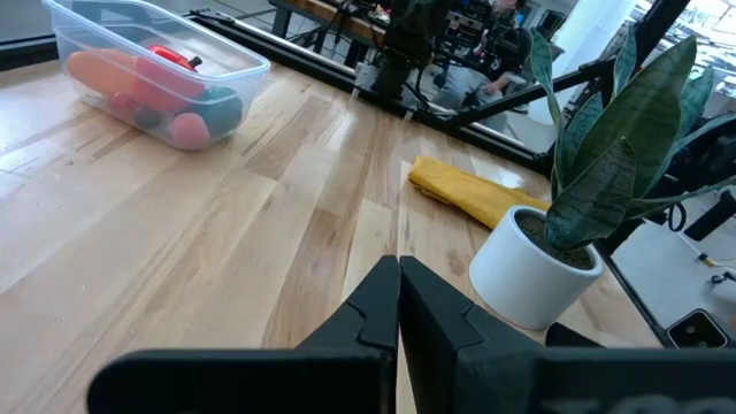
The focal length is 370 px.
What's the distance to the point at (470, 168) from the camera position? 0.619 metres
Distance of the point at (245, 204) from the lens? 0.322 metres
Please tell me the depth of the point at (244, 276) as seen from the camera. 0.260 metres
